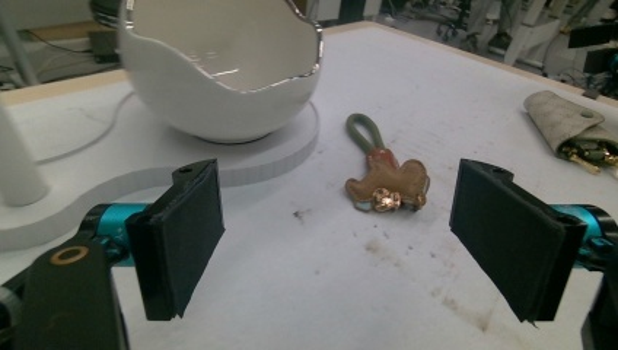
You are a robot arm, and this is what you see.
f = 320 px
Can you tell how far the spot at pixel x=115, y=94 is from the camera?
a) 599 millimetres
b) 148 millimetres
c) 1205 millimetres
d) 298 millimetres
d)
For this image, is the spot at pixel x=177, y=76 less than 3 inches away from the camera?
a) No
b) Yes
a)
